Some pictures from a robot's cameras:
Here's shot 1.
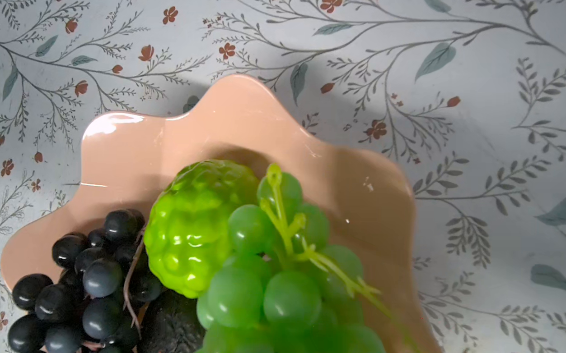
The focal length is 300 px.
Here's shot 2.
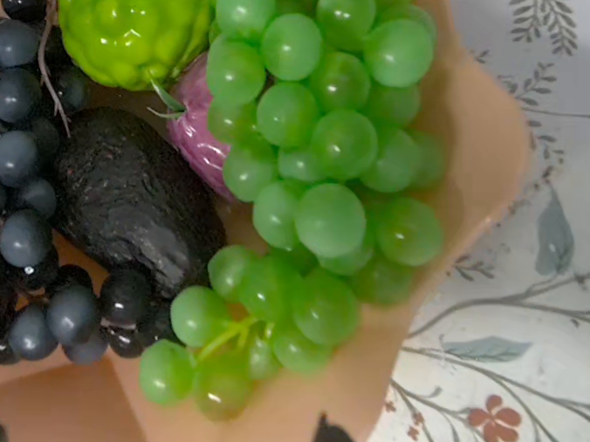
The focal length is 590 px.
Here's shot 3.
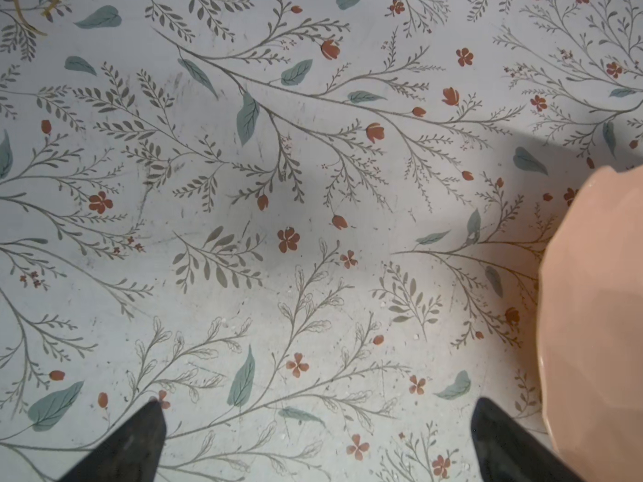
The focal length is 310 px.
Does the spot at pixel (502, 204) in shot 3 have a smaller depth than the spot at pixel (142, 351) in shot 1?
no

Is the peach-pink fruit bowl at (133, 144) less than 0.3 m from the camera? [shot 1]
yes

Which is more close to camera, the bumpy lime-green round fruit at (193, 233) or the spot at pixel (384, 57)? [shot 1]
the bumpy lime-green round fruit at (193, 233)

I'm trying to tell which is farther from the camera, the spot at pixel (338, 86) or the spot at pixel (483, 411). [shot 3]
the spot at pixel (338, 86)

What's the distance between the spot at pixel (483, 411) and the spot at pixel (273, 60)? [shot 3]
0.249 m

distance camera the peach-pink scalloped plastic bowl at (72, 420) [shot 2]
0.205 m

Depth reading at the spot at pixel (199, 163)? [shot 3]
0.220 m

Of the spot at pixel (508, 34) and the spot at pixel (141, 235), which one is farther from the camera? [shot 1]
the spot at pixel (508, 34)

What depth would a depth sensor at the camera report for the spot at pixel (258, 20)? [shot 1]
0.263 m

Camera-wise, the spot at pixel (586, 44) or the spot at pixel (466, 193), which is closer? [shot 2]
the spot at pixel (466, 193)

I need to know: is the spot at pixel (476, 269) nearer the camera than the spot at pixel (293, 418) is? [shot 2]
no

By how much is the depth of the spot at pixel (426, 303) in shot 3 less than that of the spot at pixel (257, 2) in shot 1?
0.043 m

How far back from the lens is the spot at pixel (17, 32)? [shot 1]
0.324 m

